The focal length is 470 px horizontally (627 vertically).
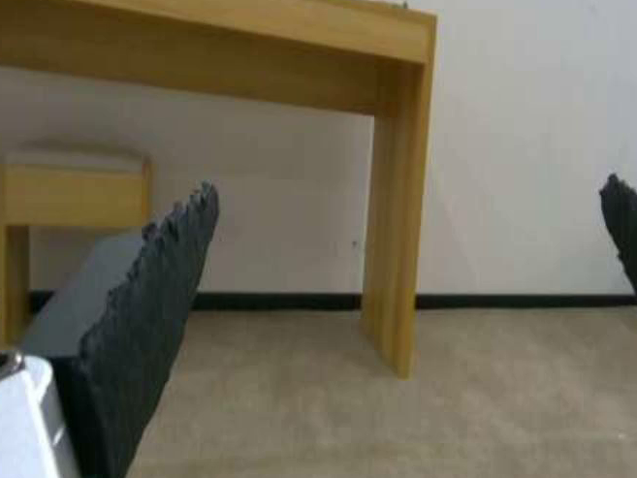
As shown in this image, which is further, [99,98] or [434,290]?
[434,290]

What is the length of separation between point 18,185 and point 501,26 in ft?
5.29

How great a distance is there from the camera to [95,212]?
134.4 centimetres

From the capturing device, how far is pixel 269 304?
5.678ft

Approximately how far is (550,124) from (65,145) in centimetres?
176.2

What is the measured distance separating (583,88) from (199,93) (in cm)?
152.7

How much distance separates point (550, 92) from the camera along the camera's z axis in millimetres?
1826

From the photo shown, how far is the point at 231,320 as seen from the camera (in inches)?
64.03

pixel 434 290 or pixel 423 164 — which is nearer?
pixel 423 164

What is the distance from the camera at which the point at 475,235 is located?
73.15 inches

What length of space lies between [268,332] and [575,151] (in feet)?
4.55

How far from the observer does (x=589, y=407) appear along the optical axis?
1.28 m

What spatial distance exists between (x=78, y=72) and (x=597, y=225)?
6.645 ft

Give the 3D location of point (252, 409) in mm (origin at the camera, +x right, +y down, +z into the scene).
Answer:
(-152, 306, 1187)

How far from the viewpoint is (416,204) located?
1.32 metres

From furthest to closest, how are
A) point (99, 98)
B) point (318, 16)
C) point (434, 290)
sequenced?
point (434, 290), point (99, 98), point (318, 16)

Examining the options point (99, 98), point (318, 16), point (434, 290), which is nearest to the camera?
point (318, 16)

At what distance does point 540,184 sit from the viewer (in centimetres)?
188.5

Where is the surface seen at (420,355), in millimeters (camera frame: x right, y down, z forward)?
(331, 279, 1509)

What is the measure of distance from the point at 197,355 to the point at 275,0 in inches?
29.85

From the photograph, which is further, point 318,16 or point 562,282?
point 562,282

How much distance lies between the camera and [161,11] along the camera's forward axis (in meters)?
1.14

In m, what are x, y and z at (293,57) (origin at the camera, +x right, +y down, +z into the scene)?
(-0.077, -0.443, 1.539)
